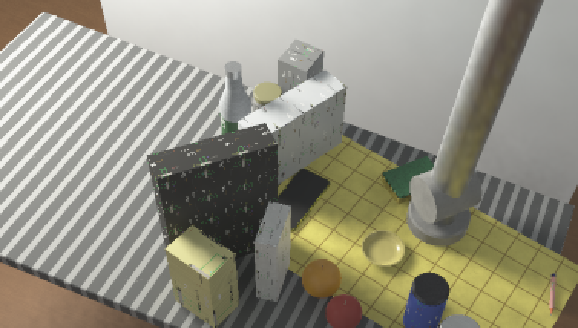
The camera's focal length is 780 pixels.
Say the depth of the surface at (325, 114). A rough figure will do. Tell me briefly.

Looks like 1.5 meters.

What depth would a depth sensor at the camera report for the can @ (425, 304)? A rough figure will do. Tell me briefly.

Around 1.3 meters.

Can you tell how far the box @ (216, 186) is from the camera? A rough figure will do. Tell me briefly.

Roughly 1.3 meters.

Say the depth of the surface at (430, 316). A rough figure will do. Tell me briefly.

Somewhere near 1.3 meters.

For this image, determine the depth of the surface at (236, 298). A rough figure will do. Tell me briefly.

Around 1.4 meters.

